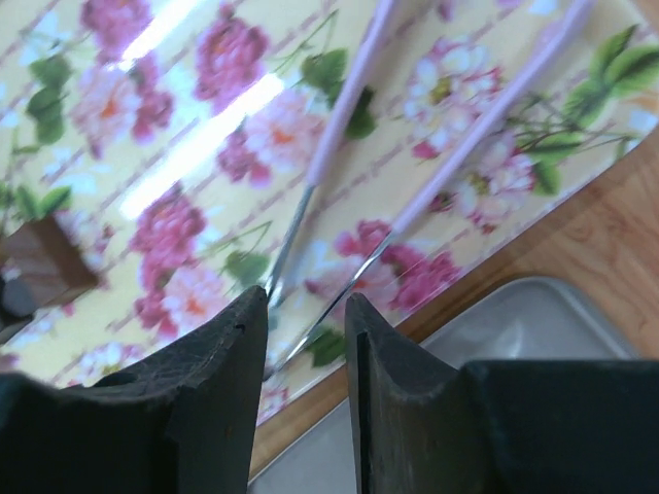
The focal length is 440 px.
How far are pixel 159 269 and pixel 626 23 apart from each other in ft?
0.65

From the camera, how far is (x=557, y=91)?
0.529 feet

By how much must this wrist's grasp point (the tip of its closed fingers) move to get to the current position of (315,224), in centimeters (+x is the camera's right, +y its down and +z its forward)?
(0.3, -2.6, 2.9)

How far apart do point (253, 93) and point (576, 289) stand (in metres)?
0.15

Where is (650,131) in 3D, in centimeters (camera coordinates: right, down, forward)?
(10.7, -3.9, 14.8)

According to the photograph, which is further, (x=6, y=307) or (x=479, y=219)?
(x=6, y=307)

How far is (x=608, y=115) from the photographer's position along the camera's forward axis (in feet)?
0.53

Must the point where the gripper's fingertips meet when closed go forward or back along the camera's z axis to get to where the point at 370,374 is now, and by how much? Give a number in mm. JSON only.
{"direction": "back", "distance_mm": 68}

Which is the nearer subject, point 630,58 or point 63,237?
point 630,58

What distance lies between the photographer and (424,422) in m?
0.05

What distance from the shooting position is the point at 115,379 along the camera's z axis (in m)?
0.08

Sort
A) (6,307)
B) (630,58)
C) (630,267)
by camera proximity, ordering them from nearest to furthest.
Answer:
(630,58), (630,267), (6,307)

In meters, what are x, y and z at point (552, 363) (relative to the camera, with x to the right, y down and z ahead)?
(0.018, 0.009, 0.035)

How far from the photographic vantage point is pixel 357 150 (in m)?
0.17

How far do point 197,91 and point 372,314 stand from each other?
0.12 meters

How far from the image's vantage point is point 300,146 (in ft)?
0.57

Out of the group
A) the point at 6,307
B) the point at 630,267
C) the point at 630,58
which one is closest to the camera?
the point at 630,58

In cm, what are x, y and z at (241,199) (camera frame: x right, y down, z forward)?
(-3.6, -1.9, 17.9)

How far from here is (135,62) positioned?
0.17 meters

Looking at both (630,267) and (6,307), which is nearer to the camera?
(630,267)

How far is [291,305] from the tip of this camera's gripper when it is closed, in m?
0.04

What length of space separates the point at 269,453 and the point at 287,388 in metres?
0.04

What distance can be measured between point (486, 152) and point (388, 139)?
37 millimetres

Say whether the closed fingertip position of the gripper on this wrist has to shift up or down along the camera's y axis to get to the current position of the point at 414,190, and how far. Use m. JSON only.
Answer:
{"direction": "up", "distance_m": 0.039}

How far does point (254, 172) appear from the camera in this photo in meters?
0.18

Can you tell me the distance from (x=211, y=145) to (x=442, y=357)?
128mm

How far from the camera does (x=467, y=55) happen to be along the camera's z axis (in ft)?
0.53
